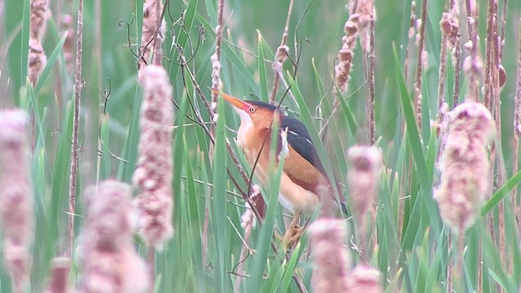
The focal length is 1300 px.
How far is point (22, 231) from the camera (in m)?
0.83
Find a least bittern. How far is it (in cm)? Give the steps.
Location: (295, 159)
Edges: (212, 89), (315, 209)
Span in pixels = sqrt((315 - 212)**2 + (209 - 89)**2) = 158 px
True span ~ 20.0 cm
Depth = focal length * true span / span in pixels = 1300 * 20.0 / 158 = 164.6 cm
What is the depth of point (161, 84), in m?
0.91
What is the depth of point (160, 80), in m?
0.92
